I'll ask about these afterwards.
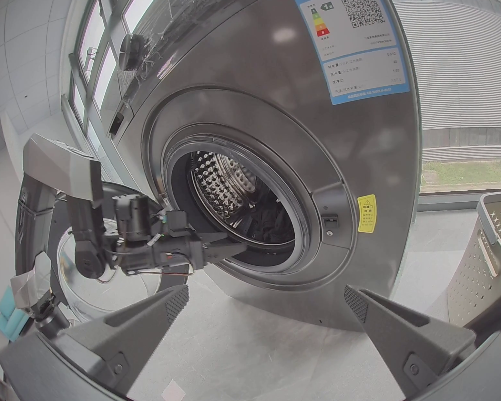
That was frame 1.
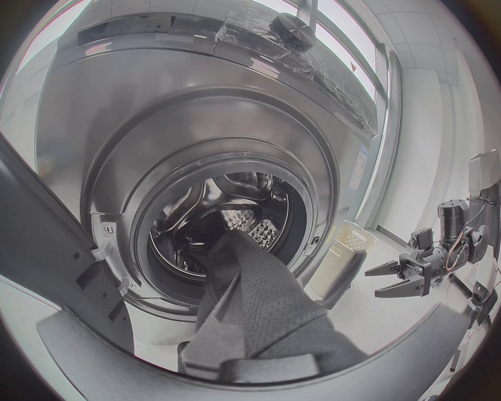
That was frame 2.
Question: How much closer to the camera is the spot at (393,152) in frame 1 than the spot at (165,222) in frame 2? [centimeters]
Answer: 31.8

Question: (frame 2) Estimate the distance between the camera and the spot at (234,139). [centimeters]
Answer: 14.2

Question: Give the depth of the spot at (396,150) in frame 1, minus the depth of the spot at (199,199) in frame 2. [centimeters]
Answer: -32.1

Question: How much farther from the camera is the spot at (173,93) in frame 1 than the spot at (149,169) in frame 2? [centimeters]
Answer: 7.7

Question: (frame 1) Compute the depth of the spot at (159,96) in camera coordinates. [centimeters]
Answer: 20.6

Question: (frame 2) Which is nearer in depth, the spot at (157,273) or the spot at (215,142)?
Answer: spot at (215,142)

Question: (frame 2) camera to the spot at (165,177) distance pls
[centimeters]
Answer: 12.6

